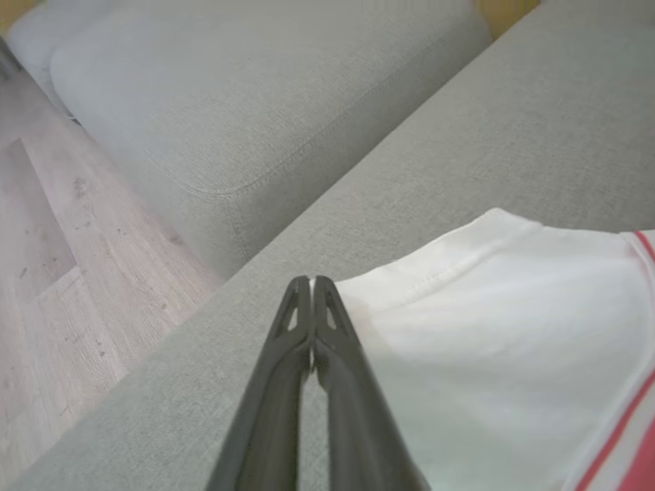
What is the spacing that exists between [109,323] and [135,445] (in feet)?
2.176

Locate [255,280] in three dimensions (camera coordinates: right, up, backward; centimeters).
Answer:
(-5.2, -2.5, -23.8)

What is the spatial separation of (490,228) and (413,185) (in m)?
0.076

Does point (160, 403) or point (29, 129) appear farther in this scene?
point (29, 129)

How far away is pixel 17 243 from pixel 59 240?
0.630ft

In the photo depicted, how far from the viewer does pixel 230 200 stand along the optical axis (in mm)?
372

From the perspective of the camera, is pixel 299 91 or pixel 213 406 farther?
pixel 299 91

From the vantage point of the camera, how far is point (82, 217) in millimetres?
987

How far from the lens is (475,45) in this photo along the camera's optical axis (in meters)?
0.507

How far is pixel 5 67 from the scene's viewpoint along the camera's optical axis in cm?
219.3

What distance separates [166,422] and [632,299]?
0.257 metres

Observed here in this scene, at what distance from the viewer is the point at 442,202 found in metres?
0.236

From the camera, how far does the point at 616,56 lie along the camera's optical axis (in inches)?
11.28

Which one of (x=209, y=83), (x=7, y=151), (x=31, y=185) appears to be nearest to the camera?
(x=209, y=83)

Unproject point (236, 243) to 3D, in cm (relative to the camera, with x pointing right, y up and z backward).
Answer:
(-10.7, 0.2, -38.8)

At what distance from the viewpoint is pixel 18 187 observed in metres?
1.203

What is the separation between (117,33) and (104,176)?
1.704 feet

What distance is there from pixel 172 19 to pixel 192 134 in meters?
0.451

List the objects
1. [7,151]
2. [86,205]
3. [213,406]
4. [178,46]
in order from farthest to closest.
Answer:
1. [7,151]
2. [86,205]
3. [178,46]
4. [213,406]

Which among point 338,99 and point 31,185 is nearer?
point 338,99

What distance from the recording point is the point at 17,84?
2056 mm

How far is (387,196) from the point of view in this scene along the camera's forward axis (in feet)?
0.836

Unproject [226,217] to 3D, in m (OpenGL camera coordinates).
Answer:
(-0.116, 0.032, -0.379)
